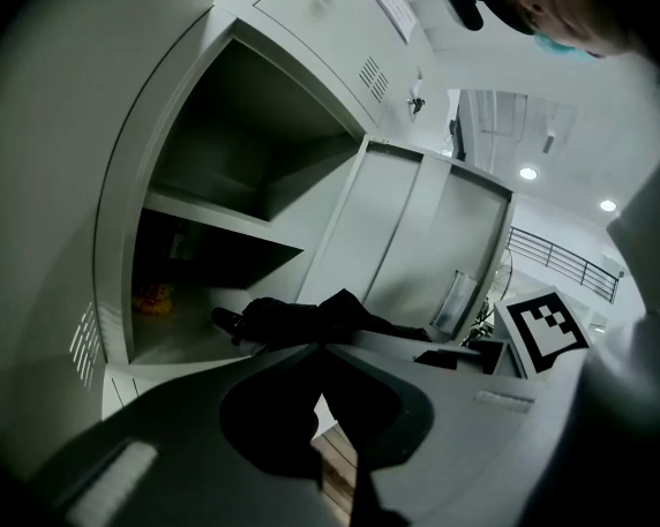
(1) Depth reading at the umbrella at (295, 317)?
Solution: Approx. 7.5 in
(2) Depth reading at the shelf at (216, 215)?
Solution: Approx. 7.7 in
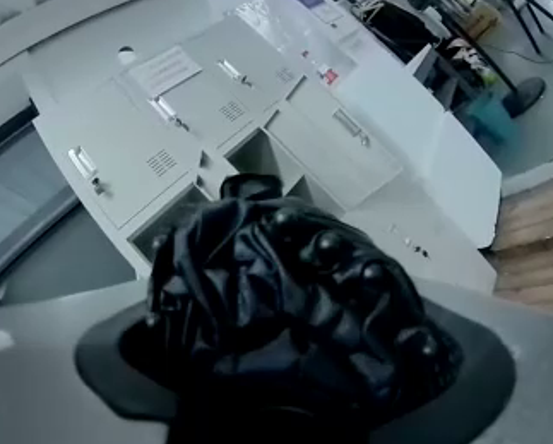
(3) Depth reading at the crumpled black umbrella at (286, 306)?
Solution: Approx. 3.4 in
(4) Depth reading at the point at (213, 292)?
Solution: Approx. 3.4 in
